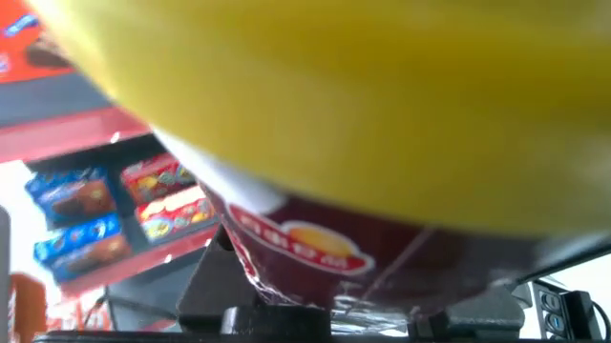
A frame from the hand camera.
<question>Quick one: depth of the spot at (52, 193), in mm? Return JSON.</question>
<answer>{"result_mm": 549}</answer>
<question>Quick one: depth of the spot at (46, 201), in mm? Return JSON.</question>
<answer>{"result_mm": 552}</answer>
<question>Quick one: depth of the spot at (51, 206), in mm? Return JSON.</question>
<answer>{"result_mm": 559}</answer>
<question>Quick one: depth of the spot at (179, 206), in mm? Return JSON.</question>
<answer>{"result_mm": 599}</answer>
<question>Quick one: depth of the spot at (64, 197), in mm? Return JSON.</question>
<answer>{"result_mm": 561}</answer>
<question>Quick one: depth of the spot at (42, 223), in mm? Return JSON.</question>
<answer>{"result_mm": 566}</answer>
